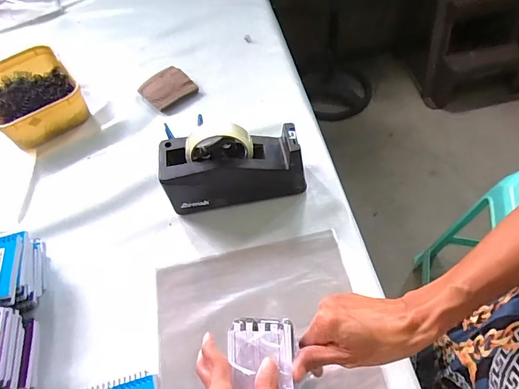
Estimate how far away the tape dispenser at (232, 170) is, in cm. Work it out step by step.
Edge pixels: (158, 178), (302, 156)
True size: about 21.4 cm
Size in the image = sqrt((302 - 158)^2 + (178 - 156)^2) = 146 px
Focal length: about 380 px
Distance = focal length * true size / size in the image = 380 * 21.4 / 146 = 55.7 cm
